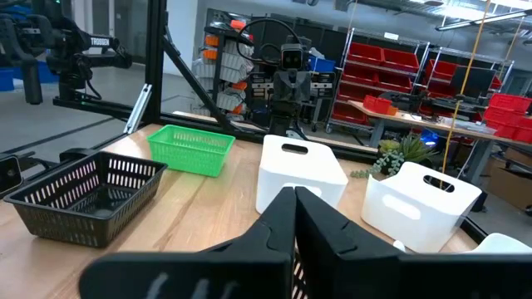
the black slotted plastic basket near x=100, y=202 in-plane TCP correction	Left: 241 mm, then down: 141 mm
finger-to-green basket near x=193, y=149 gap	398 mm
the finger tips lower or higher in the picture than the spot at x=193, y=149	Lower
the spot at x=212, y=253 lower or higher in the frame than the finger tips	Lower
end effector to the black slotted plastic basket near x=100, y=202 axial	224 mm
